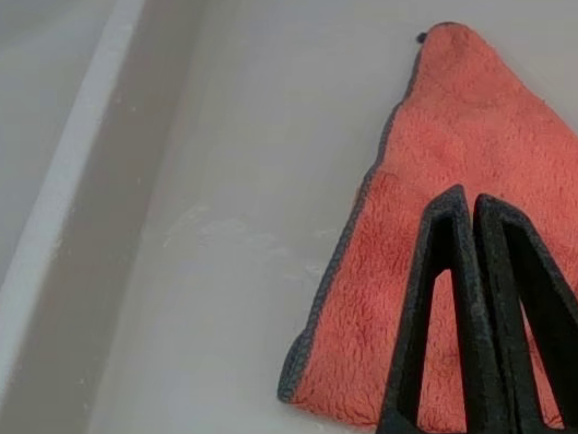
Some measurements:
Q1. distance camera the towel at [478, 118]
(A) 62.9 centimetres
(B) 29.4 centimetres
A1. B

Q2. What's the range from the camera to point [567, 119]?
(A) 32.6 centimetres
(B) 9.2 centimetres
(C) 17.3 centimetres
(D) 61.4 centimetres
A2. A

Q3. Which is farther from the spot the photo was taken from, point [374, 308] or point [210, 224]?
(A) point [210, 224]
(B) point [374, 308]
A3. A

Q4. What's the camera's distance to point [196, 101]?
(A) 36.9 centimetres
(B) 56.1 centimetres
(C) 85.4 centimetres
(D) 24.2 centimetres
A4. A

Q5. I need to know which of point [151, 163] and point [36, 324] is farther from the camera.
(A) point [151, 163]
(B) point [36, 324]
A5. A

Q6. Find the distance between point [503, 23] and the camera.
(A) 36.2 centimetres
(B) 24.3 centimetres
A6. A

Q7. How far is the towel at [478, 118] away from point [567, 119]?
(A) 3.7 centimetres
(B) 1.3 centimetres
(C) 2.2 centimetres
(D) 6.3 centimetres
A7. D

